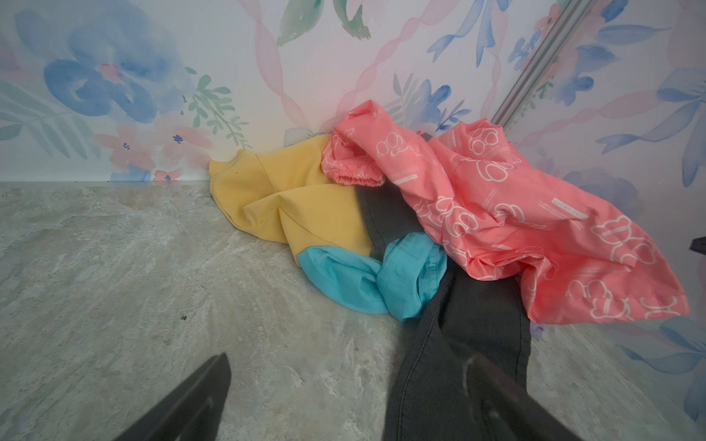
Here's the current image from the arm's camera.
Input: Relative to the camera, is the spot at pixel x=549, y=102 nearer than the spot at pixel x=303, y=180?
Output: No.
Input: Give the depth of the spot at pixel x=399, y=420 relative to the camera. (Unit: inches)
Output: 10.6 in.
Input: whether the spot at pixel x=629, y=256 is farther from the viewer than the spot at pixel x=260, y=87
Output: No.
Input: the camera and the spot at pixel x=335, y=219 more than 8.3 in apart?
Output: Yes.
